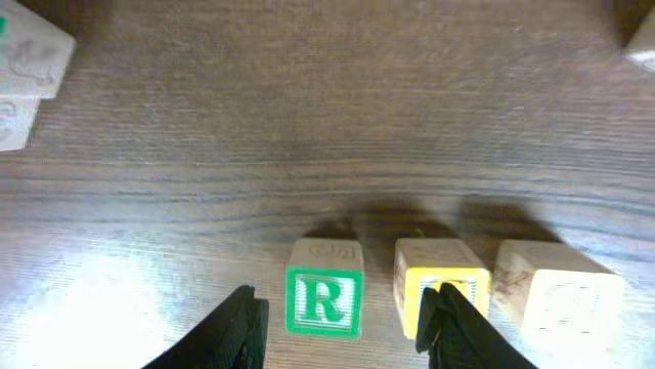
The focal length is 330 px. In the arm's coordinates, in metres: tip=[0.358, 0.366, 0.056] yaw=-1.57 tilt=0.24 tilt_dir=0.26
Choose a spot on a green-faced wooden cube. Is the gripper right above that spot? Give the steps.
Green-faced wooden cube: pixel (325, 262)
Going straight down, the gripper lands at: (330, 251)
Error right in the picture: about -0.002 m
Error up in the picture: about -0.003 m
Picture right, in the arm's axes = (cos(yaw), sin(yaw)) = (cos(-1.57), sin(-1.57)) = (0.001, -1.000)
Picture up, in the arm's axes = (-sin(yaw), cos(yaw)) = (1.000, 0.001)
Move = error right * picture right + error up * picture up = -0.002 * (0.001, -1.000) + (-0.003) * (1.000, 0.001) = (-0.003, 0.002) m
New position = tip + move = (0.358, 0.366) + (-0.003, 0.002) = (0.355, 0.368) m
Distance to move = sqrt((-0.003)^2 + 0.002^2) = 0.004 m
Lined up (within 0.02 m)? 0.004 < 0.02, so yes
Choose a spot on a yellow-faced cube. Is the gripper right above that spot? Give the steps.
Yellow-faced cube: pixel (435, 260)
Going straight down, the gripper lands at: (330, 251)
Error right in the picture: about 0.041 m
Error up in the picture: about -0.002 m
Picture right, in the arm's axes = (cos(yaw), sin(yaw)) = (cos(-1.57), sin(-1.57)) = (0.001, -1.000)
Picture up, in the arm's axes = (-sin(yaw), cos(yaw)) = (1.000, 0.001)
Move = error right * picture right + error up * picture up = 0.041 * (0.001, -1.000) + (-0.002) * (1.000, 0.001) = (-0.002, -0.041) m
New position = tip + move = (0.358, 0.366) + (-0.002, -0.041) = (0.356, 0.325) m
Distance to move = sqrt((-0.002)^2 + (-0.041)^2) = 0.041 m
Lined up (within 0.02 m)? 0.041 >= 0.02, so no
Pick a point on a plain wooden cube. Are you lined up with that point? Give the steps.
Plain wooden cube: pixel (558, 292)
Going straight down, the gripper lands at: (330, 251)
Error right in the picture: about 0.086 m
Error up in the picture: about -0.011 m
Picture right, in the arm's axes = (cos(yaw), sin(yaw)) = (cos(-1.57), sin(-1.57)) = (0.001, -1.000)
Picture up, in the arm's axes = (-sin(yaw), cos(yaw)) = (1.000, 0.001)
Move = error right * picture right + error up * picture up = 0.086 * (0.001, -1.000) + (-0.011) * (1.000, 0.001) = (-0.011, -0.086) m
New position = tip + move = (0.358, 0.366) + (-0.011, -0.086) = (0.347, 0.280) m
Distance to move = sqrt((-0.011)^2 + (-0.086)^2) = 0.087 m
Lined up (within 0.02 m)? 0.087 >= 0.02, so no
